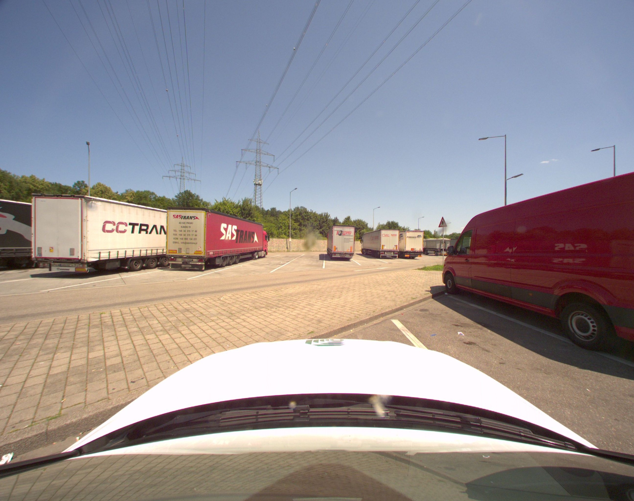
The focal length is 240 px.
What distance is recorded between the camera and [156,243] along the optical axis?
1629cm

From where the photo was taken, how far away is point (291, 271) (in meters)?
16.7

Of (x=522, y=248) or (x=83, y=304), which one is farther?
(x=83, y=304)

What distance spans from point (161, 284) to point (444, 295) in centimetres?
1133

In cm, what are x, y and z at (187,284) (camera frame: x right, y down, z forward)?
(-577, 151, 1023)

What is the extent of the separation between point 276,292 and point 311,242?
45.8 m

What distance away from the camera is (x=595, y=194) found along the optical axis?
353cm

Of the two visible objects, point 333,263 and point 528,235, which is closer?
point 528,235

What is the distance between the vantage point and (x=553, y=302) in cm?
407

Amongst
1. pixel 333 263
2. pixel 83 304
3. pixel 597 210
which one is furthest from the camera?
pixel 333 263

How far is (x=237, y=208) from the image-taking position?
44.9m

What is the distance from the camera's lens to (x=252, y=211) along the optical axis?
4604cm

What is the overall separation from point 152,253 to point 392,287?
1570 cm

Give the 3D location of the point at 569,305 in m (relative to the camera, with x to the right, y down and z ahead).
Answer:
(3.98, 0.90, 3.81)

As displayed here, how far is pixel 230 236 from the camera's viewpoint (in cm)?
1899

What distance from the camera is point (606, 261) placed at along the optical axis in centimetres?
327

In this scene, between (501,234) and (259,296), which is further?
(259,296)

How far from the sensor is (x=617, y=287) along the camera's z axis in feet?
10.3

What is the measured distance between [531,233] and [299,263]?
19.1 m

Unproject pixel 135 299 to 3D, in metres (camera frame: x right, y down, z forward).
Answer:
(-5.62, 1.49, 7.18)

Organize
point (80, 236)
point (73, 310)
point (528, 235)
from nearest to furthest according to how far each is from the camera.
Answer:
1. point (528, 235)
2. point (73, 310)
3. point (80, 236)

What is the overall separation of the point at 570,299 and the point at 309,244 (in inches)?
1940

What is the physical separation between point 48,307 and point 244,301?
16.7 feet
